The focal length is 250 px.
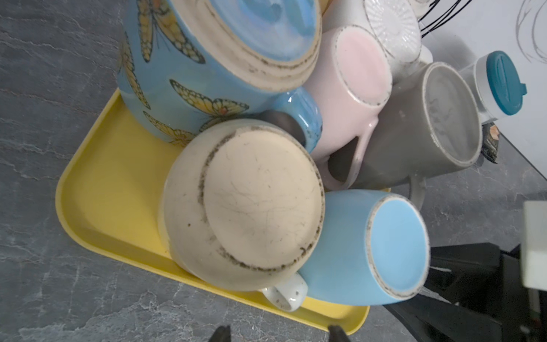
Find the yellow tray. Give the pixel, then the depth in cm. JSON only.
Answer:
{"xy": [108, 184], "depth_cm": 17.2}

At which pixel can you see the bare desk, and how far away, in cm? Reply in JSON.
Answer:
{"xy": [4, 238], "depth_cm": 14.5}

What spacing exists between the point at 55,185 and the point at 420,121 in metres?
0.241

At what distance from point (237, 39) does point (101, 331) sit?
18.1 centimetres

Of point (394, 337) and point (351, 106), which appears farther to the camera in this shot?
point (394, 337)

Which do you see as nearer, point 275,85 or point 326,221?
point 275,85

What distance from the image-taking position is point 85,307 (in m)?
0.153

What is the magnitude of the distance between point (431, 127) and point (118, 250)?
22.1 centimetres

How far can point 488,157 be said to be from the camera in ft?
1.418

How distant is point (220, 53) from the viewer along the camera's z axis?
0.100m

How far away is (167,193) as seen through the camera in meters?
0.111

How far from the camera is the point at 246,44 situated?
4.07 inches

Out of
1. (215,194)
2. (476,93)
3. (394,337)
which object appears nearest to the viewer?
(215,194)

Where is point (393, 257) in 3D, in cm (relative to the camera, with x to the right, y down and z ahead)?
(7.2, 4.9, 14.2)

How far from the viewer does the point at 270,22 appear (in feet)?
0.367

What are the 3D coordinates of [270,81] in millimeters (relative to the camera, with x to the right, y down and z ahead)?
(-1, -36, 112)

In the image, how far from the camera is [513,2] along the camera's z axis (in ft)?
1.196

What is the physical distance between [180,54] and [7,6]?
0.525 feet

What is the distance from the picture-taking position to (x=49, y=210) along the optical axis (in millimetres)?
157
